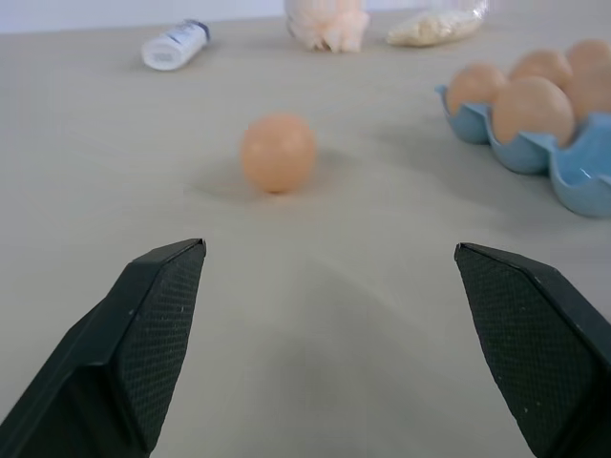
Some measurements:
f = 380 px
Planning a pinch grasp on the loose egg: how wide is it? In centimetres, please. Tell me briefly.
Around 4.1 cm across.
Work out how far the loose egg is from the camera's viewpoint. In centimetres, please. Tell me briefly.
19.2 cm or so.
